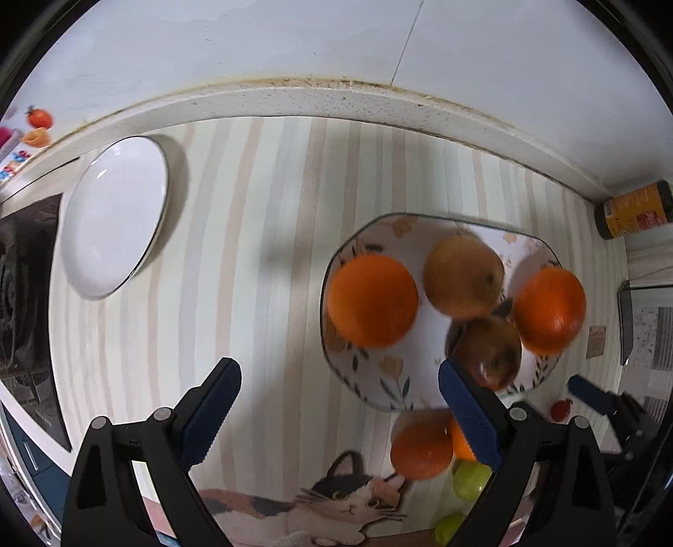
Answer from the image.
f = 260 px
Q1. Compute the depth of pixel (547, 358) in camera coordinates.
A1. Approximately 8.1 in.

Q2. the depth at pixel (439, 145)?
A2. 9.1 in from the camera.

Q3. Work out whether pixel (228, 347) or pixel (397, 266) is the more distant one.
A3. That would be pixel (228, 347).

